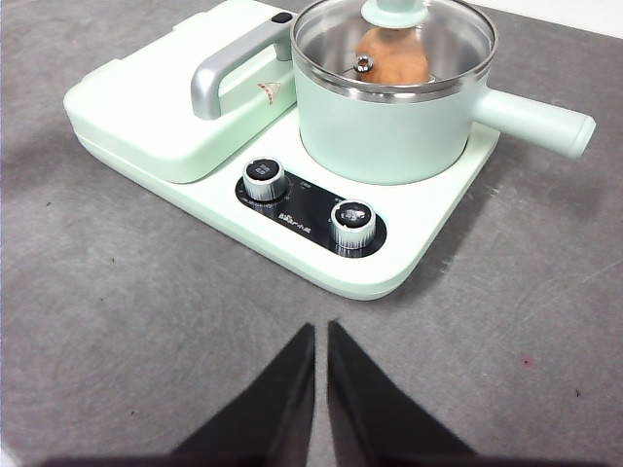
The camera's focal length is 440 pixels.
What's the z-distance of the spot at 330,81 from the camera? 0.310 m.
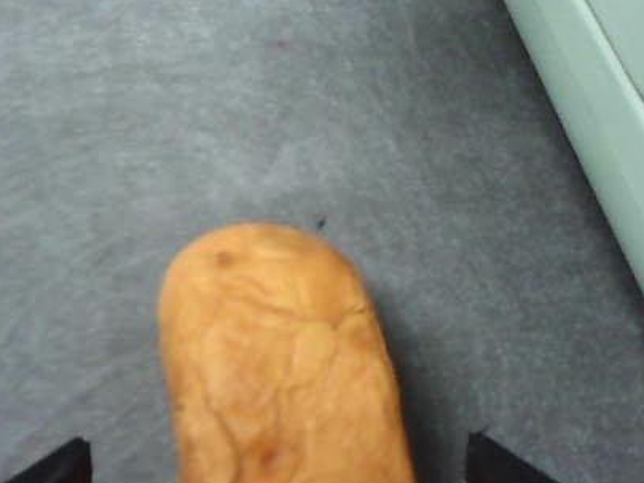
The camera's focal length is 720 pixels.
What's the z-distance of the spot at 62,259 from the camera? 0.197 m.
